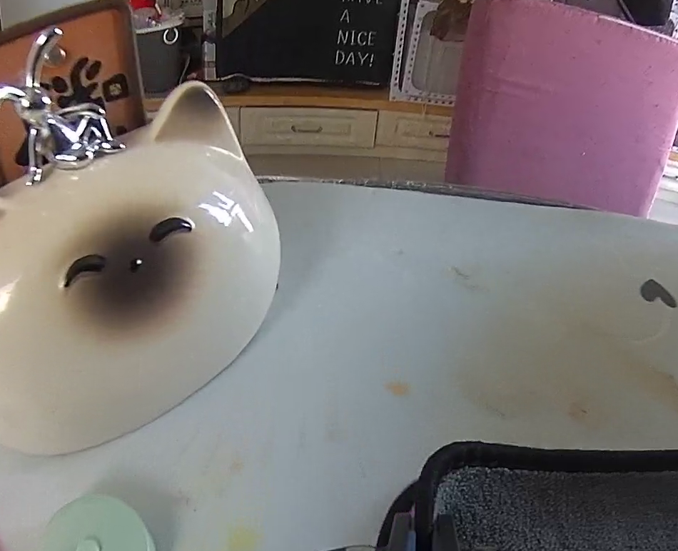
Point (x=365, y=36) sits 165.9 cm from the camera.
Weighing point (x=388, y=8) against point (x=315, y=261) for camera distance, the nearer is point (x=315, y=261).
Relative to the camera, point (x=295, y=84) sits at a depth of 180.1 cm.
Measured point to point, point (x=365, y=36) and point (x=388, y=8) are 12.4 cm apart.
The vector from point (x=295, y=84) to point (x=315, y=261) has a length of 164.9 cm.
